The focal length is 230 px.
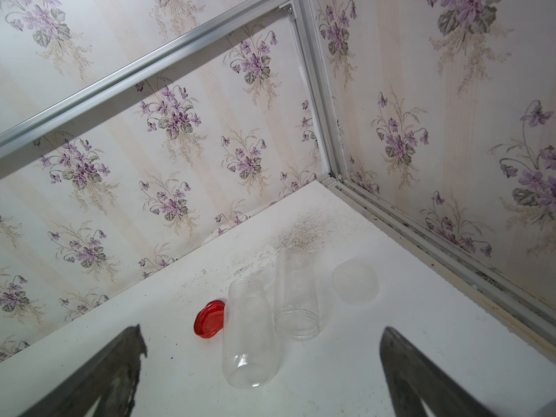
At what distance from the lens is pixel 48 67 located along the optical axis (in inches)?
15.59

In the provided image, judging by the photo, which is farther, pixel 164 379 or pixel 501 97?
pixel 164 379

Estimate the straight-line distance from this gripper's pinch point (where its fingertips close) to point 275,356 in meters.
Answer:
0.260

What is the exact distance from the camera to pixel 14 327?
54.9cm

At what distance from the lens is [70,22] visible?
38.5cm

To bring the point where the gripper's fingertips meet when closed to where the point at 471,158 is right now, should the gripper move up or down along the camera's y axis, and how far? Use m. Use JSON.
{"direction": "up", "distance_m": 0.114}

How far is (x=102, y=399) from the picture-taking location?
76 mm

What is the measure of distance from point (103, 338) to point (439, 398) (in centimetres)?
63.2

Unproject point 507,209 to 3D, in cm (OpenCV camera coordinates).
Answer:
(29.7, 0.1, 32.9)

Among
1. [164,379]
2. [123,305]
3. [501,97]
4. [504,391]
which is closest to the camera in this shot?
[504,391]

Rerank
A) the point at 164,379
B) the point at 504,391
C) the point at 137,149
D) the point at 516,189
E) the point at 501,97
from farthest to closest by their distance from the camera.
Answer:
the point at 137,149 > the point at 164,379 > the point at 516,189 > the point at 501,97 > the point at 504,391

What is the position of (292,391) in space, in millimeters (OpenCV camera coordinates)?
(17, 219, 304)

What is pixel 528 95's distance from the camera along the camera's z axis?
0.256m

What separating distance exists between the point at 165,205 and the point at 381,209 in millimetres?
519

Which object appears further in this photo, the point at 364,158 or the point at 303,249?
the point at 364,158

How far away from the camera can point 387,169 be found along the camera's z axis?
51.4 centimetres

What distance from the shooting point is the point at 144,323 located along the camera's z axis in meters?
0.473

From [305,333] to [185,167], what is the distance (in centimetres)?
42.8

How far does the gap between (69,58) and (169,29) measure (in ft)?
0.627

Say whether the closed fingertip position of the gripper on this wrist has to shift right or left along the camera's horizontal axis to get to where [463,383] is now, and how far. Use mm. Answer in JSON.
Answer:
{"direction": "right", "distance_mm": 200}

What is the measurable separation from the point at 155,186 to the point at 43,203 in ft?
0.769

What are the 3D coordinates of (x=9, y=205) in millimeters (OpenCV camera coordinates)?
(-575, -5, 453)

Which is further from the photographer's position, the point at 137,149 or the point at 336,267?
the point at 137,149

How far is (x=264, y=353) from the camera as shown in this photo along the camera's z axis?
0.301 m

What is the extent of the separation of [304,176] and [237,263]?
1.007 ft

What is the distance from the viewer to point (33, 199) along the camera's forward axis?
46.5cm

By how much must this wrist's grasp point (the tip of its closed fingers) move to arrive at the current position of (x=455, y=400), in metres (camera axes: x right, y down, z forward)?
(0.052, -0.004, -0.031)
